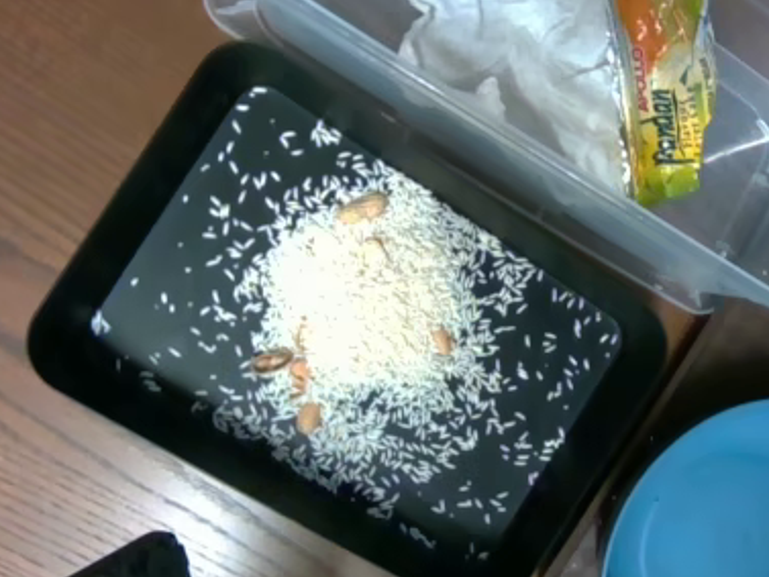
Say whether the arm needs to shift left or right to align with the black tray near <100, 374>.
[A] right
[B] left
B

Give the along-axis distance from the fingertip plane to the black tray near <100, 374>.
[A] 22 cm
[B] 11 cm
[C] 45 cm
[D] 92 cm
A

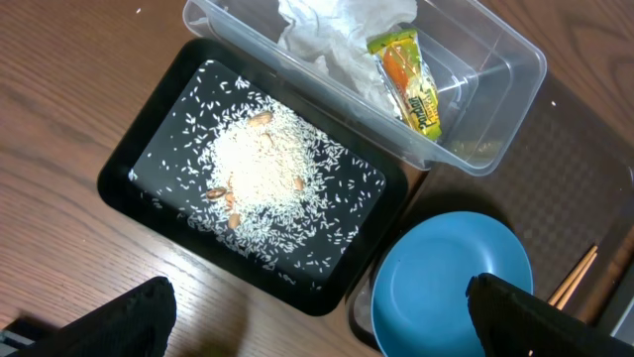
Say whether the arm needs to shift left or right to align with the black tray near <135, 199>.
[A] left
[B] right
A

Give the along-axis distance from the fingertip plane to the white napkin near <333, 26>.
[A] 17 cm
[B] 30 cm
B

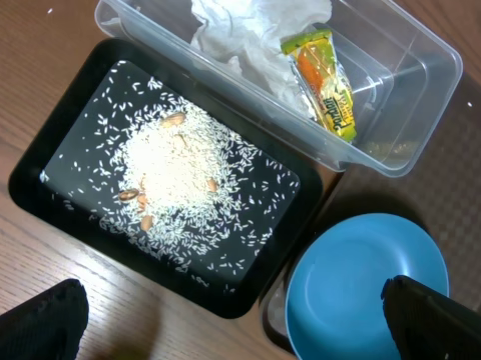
Say whether the arm needs to shift left or right to align with the black tray near <42, 199>.
[A] left
[B] right
A

Give the along-axis distance from the fingertip plane to the black tray near <42, 199>.
[A] 22 cm
[B] 47 cm
A

